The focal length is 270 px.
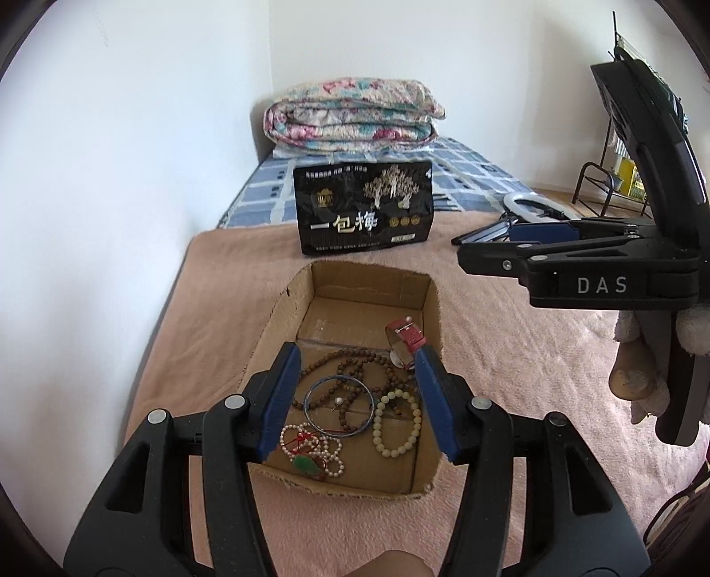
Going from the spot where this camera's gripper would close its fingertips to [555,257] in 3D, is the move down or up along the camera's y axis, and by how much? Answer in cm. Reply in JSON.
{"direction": "up", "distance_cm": 4.4}

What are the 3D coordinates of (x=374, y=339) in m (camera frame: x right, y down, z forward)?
(0.023, 0.072, 0.326)

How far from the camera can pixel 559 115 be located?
1289mm

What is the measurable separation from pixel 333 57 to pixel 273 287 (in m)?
1.37

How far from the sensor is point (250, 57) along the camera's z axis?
0.74 metres

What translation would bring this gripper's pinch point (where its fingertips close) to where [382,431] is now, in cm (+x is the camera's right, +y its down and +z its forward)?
(2.6, 11.2, 10.6)

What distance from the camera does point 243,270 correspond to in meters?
0.43

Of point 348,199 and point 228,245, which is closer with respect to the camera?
point 348,199

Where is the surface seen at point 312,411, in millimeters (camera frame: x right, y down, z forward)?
(-45, 133, 254)

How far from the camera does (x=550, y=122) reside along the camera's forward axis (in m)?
1.34

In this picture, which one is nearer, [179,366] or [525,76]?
[179,366]

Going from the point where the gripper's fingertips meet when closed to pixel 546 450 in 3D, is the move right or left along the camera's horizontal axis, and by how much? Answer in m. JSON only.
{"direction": "right", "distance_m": 0.055}

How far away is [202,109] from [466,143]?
5.013 ft

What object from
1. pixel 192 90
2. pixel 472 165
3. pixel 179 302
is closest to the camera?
pixel 179 302

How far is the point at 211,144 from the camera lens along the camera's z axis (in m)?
0.56

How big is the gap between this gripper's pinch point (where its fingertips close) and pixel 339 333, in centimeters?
20.6

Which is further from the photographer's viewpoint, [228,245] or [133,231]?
[228,245]

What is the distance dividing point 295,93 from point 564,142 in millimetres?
1933

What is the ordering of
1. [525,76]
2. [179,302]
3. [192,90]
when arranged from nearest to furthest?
[179,302]
[192,90]
[525,76]

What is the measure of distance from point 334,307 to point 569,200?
215.5 cm

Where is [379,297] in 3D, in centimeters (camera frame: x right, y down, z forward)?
(3.2, 2.3, 36.7)

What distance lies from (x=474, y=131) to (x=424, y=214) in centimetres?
141.4

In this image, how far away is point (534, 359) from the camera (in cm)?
29.4

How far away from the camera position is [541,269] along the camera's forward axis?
0.287 ft

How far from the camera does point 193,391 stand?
263 mm

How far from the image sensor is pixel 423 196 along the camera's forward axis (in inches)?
17.68

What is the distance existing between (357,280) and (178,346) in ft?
0.88
